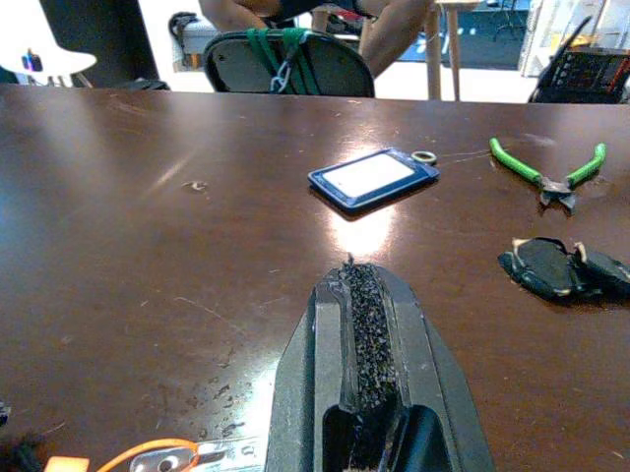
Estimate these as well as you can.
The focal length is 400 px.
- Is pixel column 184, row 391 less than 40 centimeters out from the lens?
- yes
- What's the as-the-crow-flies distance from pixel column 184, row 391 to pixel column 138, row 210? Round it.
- about 19 centimeters
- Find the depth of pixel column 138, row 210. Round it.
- about 34 centimeters
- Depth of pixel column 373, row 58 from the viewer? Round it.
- about 104 centimeters
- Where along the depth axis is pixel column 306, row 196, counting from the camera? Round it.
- about 35 centimeters
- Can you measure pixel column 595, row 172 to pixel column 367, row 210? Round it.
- about 21 centimeters
